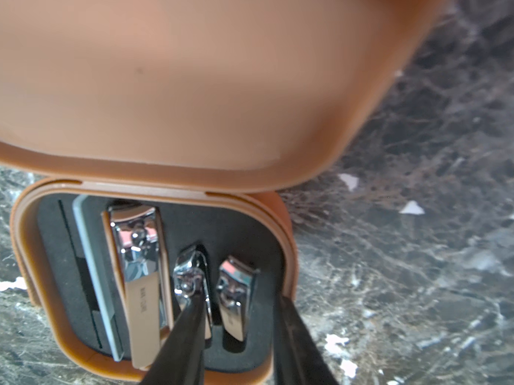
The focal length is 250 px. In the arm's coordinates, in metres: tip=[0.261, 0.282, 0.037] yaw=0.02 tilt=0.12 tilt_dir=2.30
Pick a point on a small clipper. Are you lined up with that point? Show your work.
Small clipper: at (236, 279)
Spot straight below the gripper: (239, 302)
Error right in the image ≈ -0.001 m
Error up in the image ≈ 0.010 m
Image right, in the arm's axes = (cos(yaw), sin(yaw)) = (cos(0.02), sin(0.02)) = (1.000, 0.020)
Image up, in the arm's axes = (-sin(yaw), cos(yaw)) = (-0.020, 1.000)
Move = error right × image right + error up × image up = -0.001 × (1.000, 0.020) + 0.010 × (-0.020, 1.000) = (-0.001, 0.010) m
Target = tip + move = (0.261, 0.282) + (-0.001, 0.010) = (0.260, 0.292) m
Distance to move = √((-0.001)² + 0.010²) = 0.010 m
Lined up (within 0.02 m)? 0.010 < 0.02, so yes
